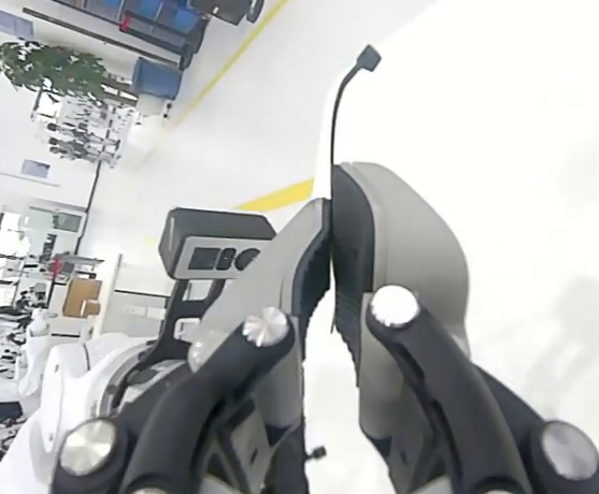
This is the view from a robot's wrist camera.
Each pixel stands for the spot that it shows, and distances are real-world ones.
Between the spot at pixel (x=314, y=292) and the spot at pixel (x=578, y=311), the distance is 27.0 cm.
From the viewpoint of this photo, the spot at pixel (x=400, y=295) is 8.7 cm away.
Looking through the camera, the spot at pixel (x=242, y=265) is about 30.8 cm away.
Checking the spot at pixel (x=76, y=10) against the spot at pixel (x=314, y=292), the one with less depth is the spot at pixel (x=314, y=292).
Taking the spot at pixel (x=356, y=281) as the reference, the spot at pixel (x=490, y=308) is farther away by 26.5 cm.
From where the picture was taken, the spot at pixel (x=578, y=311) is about 30.8 cm away.
